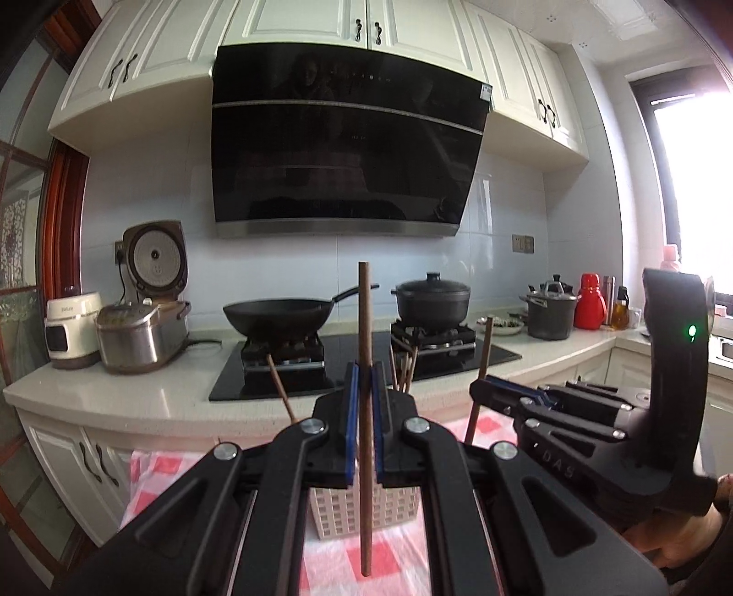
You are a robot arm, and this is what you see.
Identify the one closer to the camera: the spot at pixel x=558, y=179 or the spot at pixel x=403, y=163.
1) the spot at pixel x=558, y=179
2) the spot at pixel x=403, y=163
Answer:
2
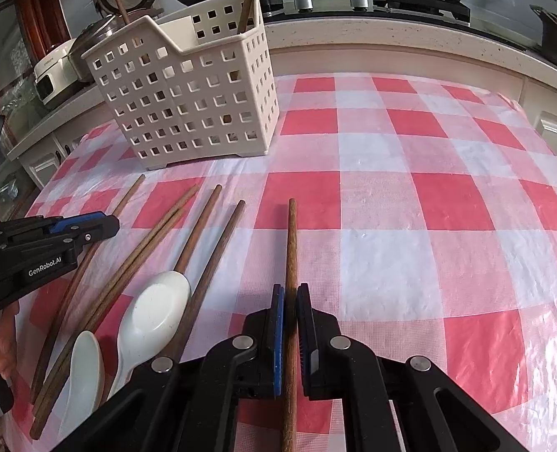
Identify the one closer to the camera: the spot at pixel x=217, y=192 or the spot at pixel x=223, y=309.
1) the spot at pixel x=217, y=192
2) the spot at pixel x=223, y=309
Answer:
2
